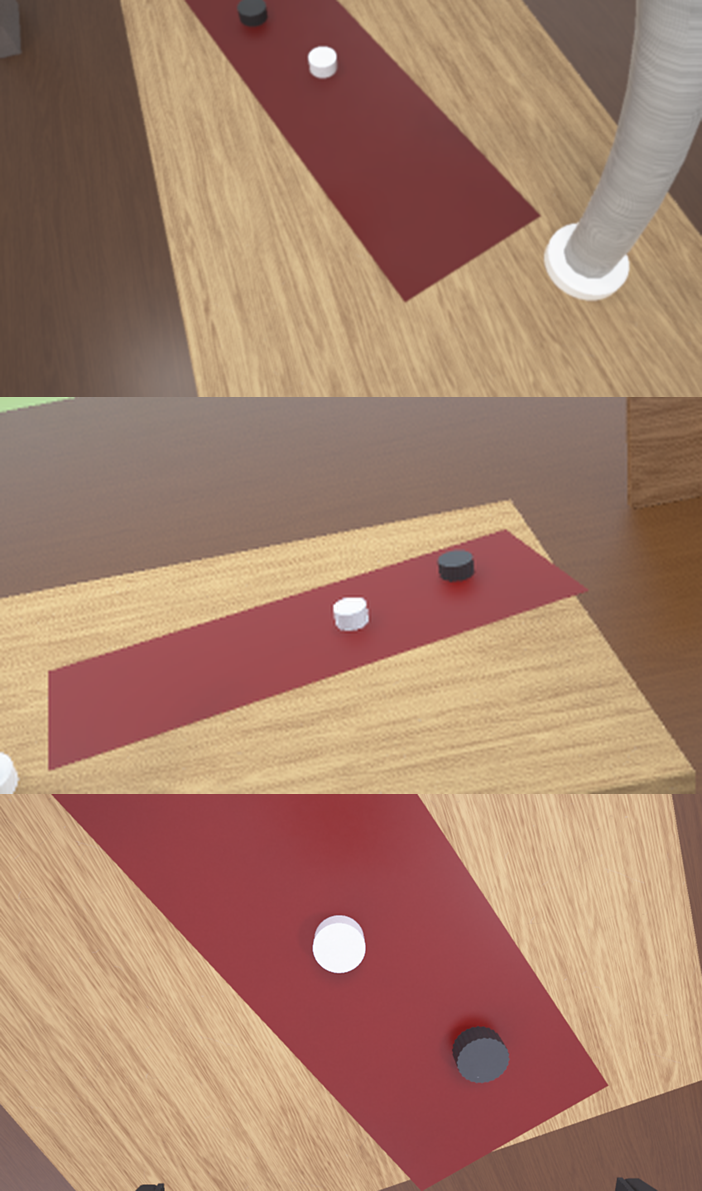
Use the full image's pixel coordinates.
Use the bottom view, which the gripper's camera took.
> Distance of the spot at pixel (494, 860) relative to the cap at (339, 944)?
Close to 13.4 centimeters.
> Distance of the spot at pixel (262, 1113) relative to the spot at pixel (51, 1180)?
Close to 113.7 centimeters.
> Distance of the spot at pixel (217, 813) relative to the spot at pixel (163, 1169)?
Close to 34.1 centimeters.
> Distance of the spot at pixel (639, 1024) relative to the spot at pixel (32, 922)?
Close to 50.9 centimeters.
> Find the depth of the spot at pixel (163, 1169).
The spot at pixel (163, 1169) sits about 50.4 centimeters away.
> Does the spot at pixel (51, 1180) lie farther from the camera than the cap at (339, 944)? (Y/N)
Y
